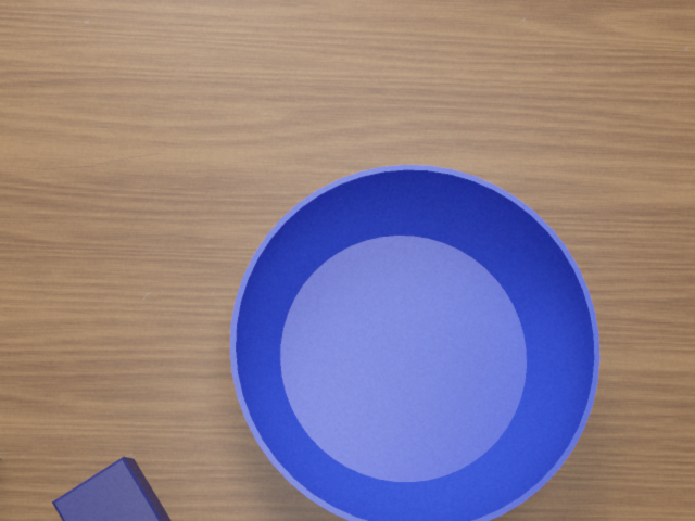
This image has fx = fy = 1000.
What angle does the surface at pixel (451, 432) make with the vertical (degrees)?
~90°
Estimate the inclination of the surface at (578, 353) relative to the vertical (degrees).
~16°
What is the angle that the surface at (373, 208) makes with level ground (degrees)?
~61°
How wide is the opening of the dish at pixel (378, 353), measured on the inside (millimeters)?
~120 mm
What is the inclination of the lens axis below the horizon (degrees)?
~77°
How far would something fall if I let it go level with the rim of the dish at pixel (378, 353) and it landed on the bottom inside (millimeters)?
~34 mm
